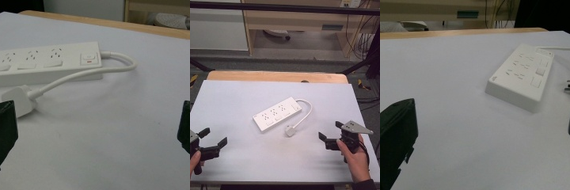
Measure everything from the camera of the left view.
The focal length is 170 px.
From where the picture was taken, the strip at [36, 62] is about 27.9 cm away.
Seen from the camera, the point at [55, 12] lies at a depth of 160.9 cm.
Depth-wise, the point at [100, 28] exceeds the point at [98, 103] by 18.8 cm.
